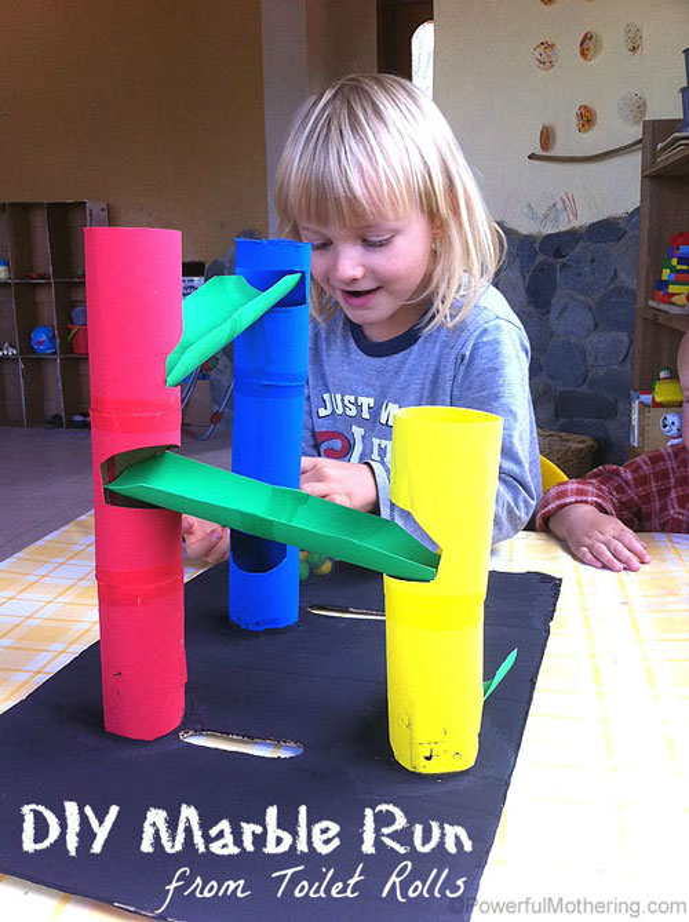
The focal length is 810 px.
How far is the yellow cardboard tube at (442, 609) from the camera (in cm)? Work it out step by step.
Edges: (447, 408), (428, 774)
Physical size ≈ 18.3 cm
Apparent size = √((447 − 428)² + (774 − 408)²) = 366 px
Distance = focal length × physical size ÷ apparent size = 810 × 18.3 ÷ 366 = 40.5 cm
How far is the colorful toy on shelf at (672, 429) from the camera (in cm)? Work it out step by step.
Edges: (669, 409), (670, 445)
Physical size ≈ 9.3 cm
Apparent size = √((670 − 669)² + (445 − 409)²) = 36 px
Distance = focal length × physical size ÷ apparent size = 810 × 9.3 ÷ 36 = 209.3 cm
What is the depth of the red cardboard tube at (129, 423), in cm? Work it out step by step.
Edges: (133, 230), (136, 739)
Physical size ≈ 27.6 cm
Apparent size = √((136 − 133)² + (739 − 230)²) = 509 px
Distance = focal length × physical size ÷ apparent size = 810 × 27.6 ÷ 509 = 43.9 cm
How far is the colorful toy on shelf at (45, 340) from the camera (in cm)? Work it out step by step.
Edges: (44, 325), (44, 356)
Physical size ≈ 17.5 cm
Apparent size = 356 − 325 = 31 px
Distance = focal length × physical size ÷ apparent size = 810 × 17.5 ÷ 31 = 457.3 cm
